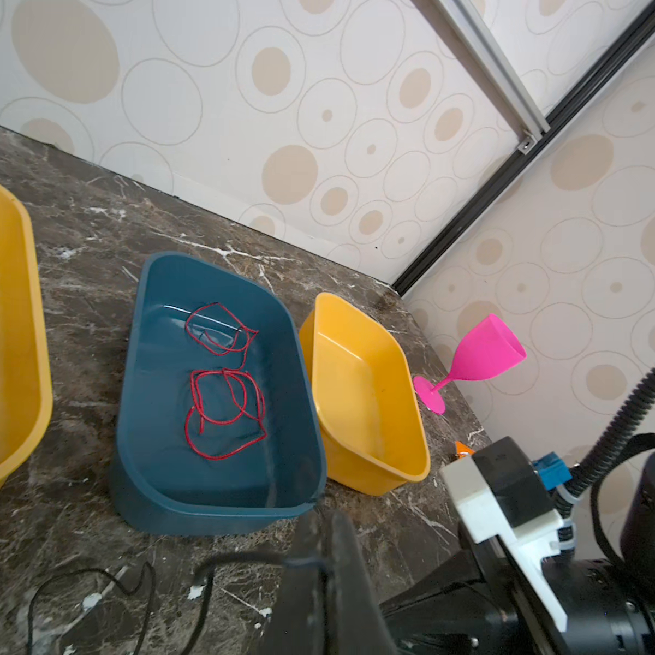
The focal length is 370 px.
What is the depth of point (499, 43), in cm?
60.7
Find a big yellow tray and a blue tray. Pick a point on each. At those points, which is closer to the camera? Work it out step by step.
Big yellow tray: pixel (389, 424), depth ≈ 48.1 cm
Blue tray: pixel (262, 476), depth ≈ 33.6 cm
Comparison: 33.6 < 48.1
Answer: blue tray
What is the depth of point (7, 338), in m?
0.266
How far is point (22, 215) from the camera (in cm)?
27.8
